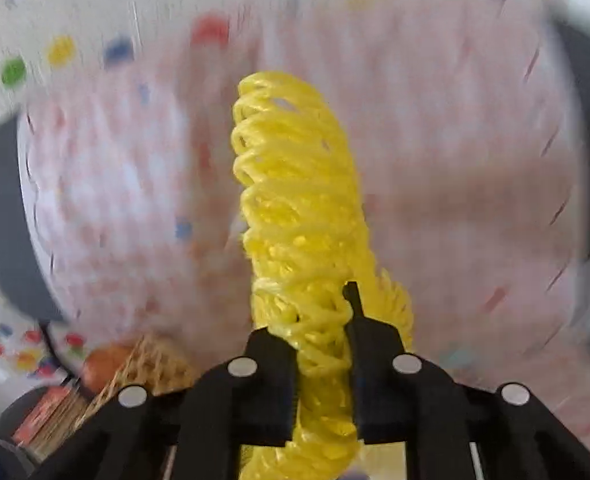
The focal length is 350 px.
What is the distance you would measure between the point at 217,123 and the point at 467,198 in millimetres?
218

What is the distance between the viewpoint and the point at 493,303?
0.313m

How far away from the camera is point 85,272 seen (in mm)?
330

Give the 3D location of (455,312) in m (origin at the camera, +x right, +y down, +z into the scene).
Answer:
(0.159, 0.075, 0.323)

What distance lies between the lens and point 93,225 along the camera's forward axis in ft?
1.010

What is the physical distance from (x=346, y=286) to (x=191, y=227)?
209mm

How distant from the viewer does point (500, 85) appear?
0.247 metres

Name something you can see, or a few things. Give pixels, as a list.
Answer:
- yellow foam fruit net [302,240]

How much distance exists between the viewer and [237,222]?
0.289 m

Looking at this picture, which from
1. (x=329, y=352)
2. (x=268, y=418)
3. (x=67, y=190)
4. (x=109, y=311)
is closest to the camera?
(x=268, y=418)

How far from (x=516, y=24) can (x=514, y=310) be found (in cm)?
28.6

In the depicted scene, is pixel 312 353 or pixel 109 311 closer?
pixel 312 353

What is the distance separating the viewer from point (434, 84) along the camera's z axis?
25.6 cm

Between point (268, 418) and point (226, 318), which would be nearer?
point (268, 418)

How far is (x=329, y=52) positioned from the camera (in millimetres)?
260

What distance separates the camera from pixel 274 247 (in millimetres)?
101

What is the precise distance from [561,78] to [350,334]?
0.322 meters

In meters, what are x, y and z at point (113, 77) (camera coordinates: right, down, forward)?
(-0.175, -0.149, 0.277)
